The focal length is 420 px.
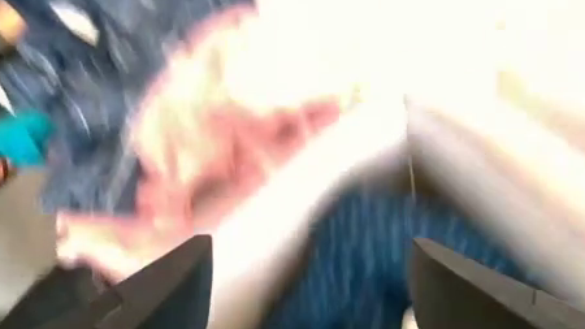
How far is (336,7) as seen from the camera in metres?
0.475

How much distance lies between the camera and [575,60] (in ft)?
1.230

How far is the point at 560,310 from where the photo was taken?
66 mm

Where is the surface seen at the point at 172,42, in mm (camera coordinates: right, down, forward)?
(-129, -130, 454)

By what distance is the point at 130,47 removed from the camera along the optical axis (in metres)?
0.459

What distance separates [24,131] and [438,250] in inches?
22.54

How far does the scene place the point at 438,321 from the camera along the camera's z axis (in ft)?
0.302

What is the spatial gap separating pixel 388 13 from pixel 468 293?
42.0 centimetres

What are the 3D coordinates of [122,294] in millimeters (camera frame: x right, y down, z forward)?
(-28, 22, 68)

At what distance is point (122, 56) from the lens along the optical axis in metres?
0.462

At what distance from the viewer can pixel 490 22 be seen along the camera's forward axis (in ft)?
1.356

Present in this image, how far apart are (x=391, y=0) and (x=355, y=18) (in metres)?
0.041

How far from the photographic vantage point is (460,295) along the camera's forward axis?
0.083m

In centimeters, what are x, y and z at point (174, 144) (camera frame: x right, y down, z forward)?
(-11.6, -1.9, 41.5)

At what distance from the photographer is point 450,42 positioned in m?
0.421
